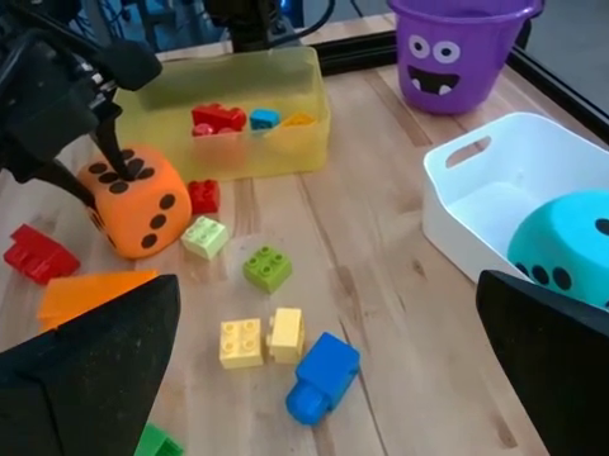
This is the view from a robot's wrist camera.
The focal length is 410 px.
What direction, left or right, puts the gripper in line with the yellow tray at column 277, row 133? Left.
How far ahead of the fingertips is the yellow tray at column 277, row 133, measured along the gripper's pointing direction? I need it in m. 0.340 m.
